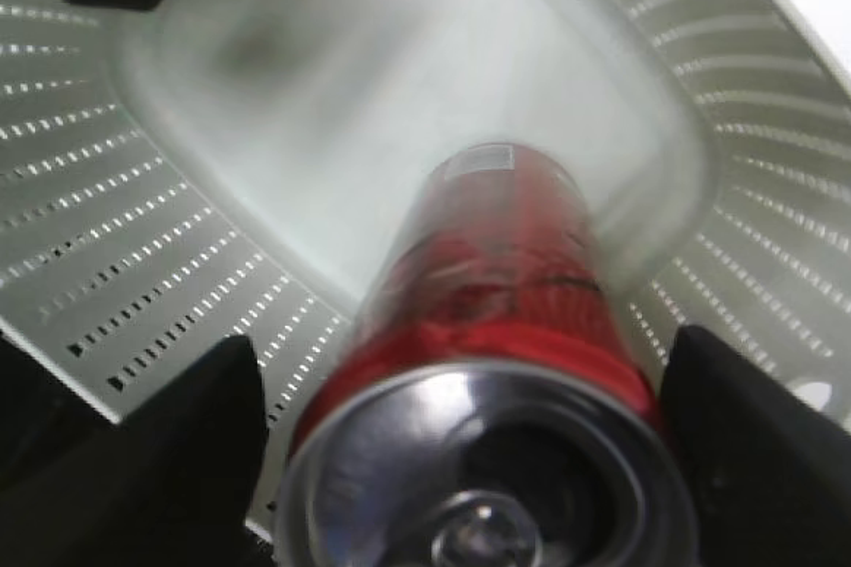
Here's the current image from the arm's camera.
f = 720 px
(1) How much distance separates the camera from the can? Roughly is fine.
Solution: Estimated at 87 mm.
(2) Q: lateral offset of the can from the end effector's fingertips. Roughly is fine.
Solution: About 4 mm to the left.
